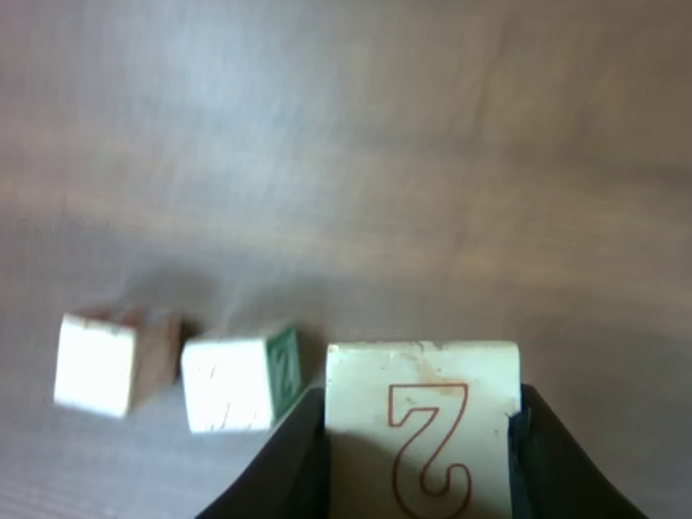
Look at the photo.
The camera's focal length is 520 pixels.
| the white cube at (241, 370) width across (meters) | 0.04 |
